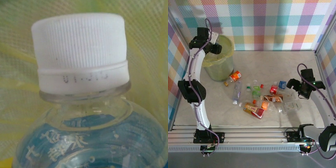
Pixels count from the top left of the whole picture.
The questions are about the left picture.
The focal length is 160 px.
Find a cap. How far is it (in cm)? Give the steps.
Position in the image: (79, 48)
Edge pixels: (76, 14), (86, 92)
Size in pixels = √((86 - 76)² + (92 - 14)²) = 79 px
Physical size ≈ 2.8 cm
Distance = focal length × physical size / size in pixels = 160 × 2.8 / 79 = 5.7 cm
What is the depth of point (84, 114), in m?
0.069
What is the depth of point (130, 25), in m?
0.123
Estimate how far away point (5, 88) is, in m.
0.146
